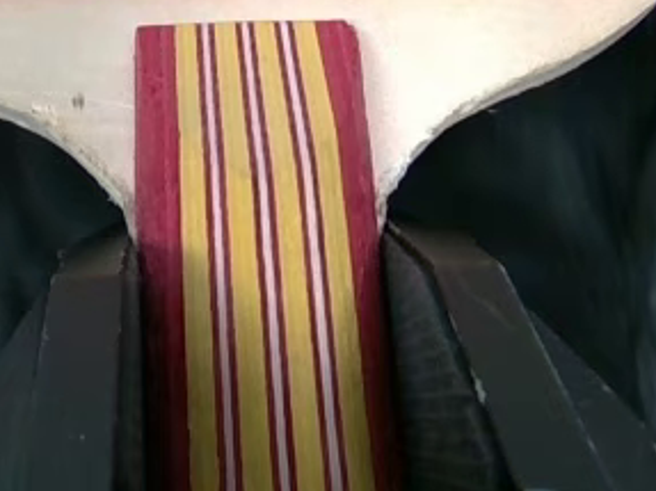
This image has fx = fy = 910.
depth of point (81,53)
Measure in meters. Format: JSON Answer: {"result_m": 0.098}
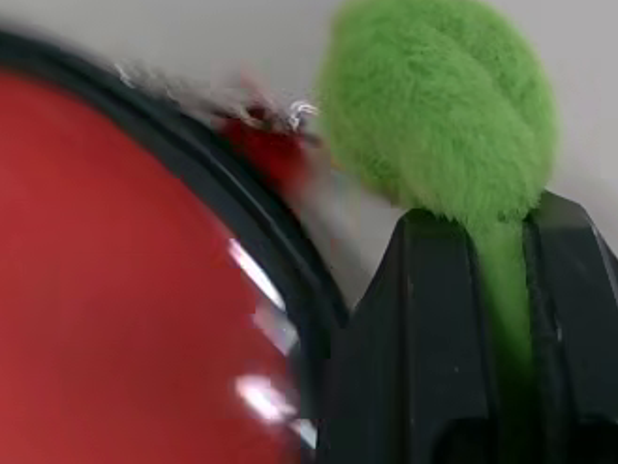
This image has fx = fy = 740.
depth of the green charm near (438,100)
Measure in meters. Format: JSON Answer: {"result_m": 0.083}
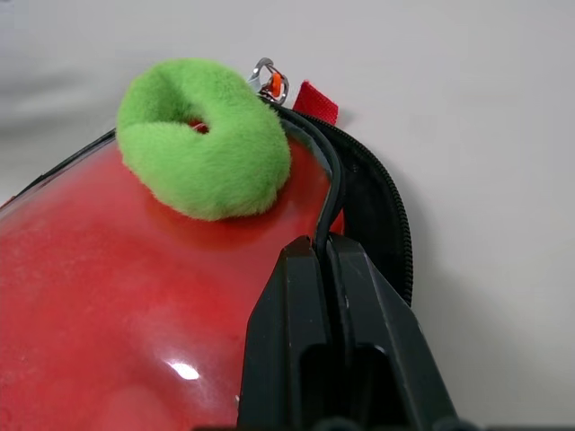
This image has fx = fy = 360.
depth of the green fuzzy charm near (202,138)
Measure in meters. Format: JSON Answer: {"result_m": 0.115}
